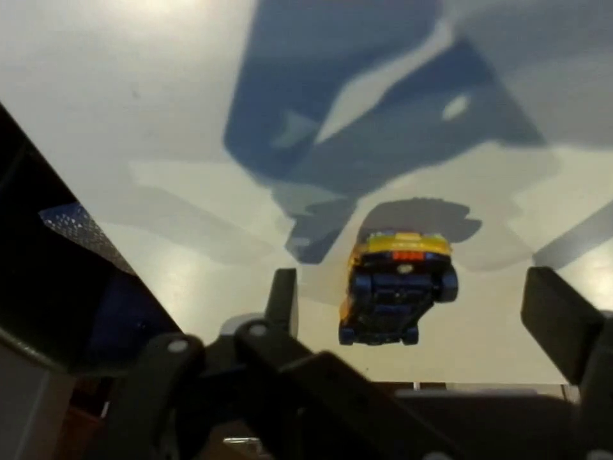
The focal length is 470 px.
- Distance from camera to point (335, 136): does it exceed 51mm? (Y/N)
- Y
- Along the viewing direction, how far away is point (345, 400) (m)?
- 0.086m
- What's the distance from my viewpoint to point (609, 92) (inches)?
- 4.0in
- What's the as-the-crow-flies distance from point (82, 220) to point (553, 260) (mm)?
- 1355mm
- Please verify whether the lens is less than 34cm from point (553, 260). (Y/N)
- Y
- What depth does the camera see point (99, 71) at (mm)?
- 102mm
